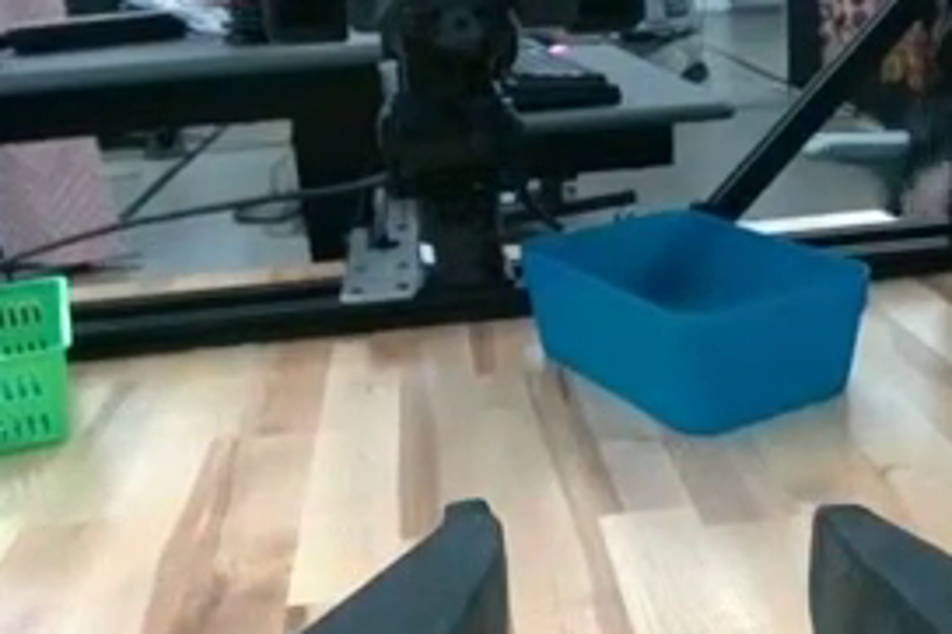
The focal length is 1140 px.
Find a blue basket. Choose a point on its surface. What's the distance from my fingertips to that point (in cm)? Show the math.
Where the fingertips would meet: at (664, 552), depth ≈ 11.0 cm
Blue basket: at (740, 366), depth ≈ 55.8 cm
Ahead = object depth − fingertip depth = 55.8 − 11.0 = 44.8 cm
Right of the fingertips ≈ 7.9 cm
Down from the fingertips ≈ -1.3 cm
Straight-line distance = √(ahead² + right² + down²) = √(44.8² + 7.9² + (-1.3)²) = 45.5 cm
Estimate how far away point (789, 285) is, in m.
0.649
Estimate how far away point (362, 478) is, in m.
0.548
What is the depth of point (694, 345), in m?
0.541
